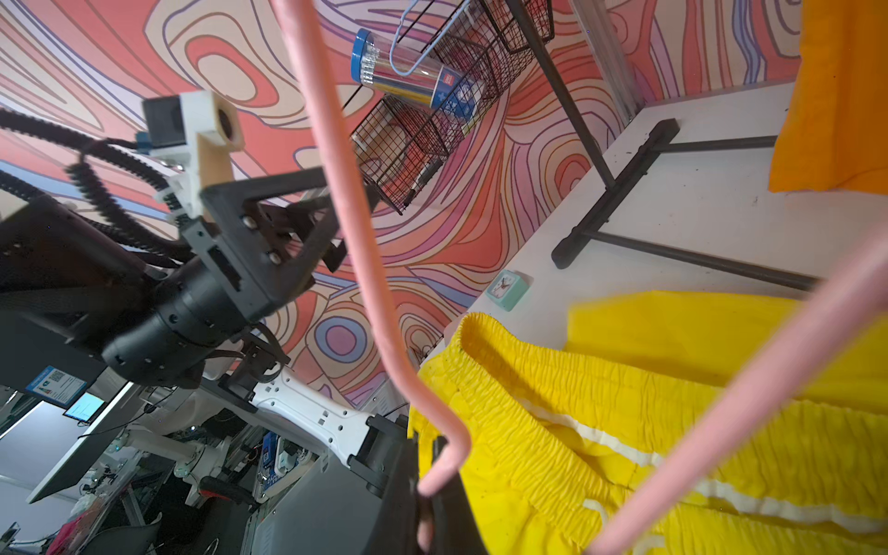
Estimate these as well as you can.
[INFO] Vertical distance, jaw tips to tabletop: 13 inches
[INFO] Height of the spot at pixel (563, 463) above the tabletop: 6 inches
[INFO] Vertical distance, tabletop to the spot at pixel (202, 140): 18 inches
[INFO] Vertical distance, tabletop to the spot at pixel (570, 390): 6 inches
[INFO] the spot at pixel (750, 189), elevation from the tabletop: 0 inches
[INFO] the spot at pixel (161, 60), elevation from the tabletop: 25 inches
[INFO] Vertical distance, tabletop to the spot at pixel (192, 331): 15 inches
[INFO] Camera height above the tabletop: 15 inches
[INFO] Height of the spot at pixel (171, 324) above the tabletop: 15 inches
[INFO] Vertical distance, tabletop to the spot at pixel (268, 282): 15 inches
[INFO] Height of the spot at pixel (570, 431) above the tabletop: 5 inches
